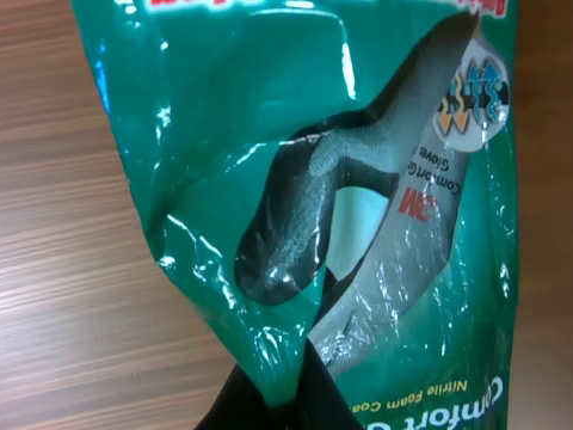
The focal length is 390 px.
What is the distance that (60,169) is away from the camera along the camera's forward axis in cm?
20.0

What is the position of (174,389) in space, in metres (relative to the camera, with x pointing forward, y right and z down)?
(0.196, -0.057, 0.089)

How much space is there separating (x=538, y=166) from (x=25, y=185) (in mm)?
278

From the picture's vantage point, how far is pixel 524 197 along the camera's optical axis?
215 mm

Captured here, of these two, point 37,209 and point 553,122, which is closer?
point 37,209

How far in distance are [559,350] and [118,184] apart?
25.2cm

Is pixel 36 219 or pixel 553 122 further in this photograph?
pixel 553 122

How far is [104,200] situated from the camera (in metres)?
0.201

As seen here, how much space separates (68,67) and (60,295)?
0.121 metres

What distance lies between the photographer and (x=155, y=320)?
198 mm

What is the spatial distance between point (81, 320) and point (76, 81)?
0.126 meters

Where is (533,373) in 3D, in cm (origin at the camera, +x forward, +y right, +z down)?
(20.8, 13.2, 8.5)

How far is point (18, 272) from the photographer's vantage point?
195 millimetres

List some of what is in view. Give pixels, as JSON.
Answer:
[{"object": "green glove packet", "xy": [380, 179]}]

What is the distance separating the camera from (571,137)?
0.219 meters

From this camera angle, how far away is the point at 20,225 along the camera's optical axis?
197 millimetres

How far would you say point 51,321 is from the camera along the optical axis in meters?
0.194
